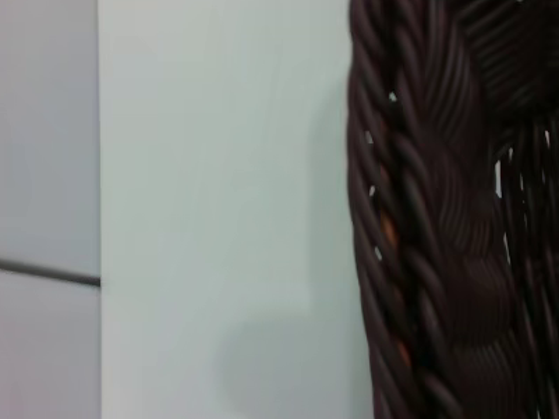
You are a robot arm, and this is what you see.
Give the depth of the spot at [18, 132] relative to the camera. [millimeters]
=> Around 318 mm.
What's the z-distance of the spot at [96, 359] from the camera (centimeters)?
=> Somewhere near 35.9 cm.
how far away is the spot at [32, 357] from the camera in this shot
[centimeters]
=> Roughly 31.9 cm from the viewpoint.
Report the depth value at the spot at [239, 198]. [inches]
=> The depth is 13.7 in.
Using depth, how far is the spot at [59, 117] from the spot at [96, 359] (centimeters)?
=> Best guess: 10.4 cm.
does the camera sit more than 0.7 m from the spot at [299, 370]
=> No.
